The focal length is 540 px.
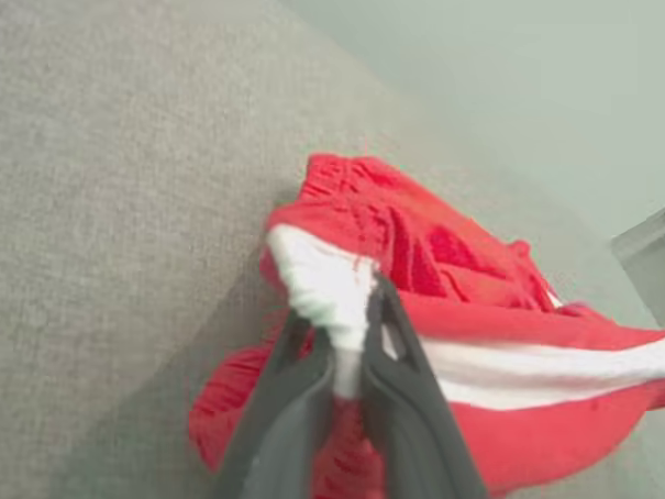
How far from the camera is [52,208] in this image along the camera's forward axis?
0.544 feet

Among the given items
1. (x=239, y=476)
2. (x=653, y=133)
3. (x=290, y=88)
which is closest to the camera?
(x=239, y=476)

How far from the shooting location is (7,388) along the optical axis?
0.133 metres

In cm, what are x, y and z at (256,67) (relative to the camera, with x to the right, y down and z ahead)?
(-4.2, -10.0, 29.8)

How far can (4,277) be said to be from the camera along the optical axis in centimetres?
14.6

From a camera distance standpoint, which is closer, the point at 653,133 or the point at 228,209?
the point at 228,209

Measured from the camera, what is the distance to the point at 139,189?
0.192 m

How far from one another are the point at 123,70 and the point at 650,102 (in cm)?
97.8

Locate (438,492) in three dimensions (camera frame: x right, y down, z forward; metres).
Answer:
(0.013, 0.029, 0.063)

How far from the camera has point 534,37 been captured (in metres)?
0.816

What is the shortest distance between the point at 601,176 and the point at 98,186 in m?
1.082

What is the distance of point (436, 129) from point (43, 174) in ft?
1.133

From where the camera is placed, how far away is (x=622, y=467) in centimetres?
33.3

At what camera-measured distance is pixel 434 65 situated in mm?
828

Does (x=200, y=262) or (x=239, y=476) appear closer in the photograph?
(x=239, y=476)

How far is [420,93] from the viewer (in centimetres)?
86.0

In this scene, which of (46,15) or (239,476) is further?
(46,15)

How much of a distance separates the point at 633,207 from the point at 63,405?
4.090 feet

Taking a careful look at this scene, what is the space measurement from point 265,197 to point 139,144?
0.186ft

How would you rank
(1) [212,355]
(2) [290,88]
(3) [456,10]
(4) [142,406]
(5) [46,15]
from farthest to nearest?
(3) [456,10] > (2) [290,88] > (5) [46,15] > (1) [212,355] > (4) [142,406]

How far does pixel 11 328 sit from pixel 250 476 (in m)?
0.109

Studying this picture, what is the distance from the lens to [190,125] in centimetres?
23.0

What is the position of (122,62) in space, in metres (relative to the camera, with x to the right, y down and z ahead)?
(-0.088, -0.078, 0.225)
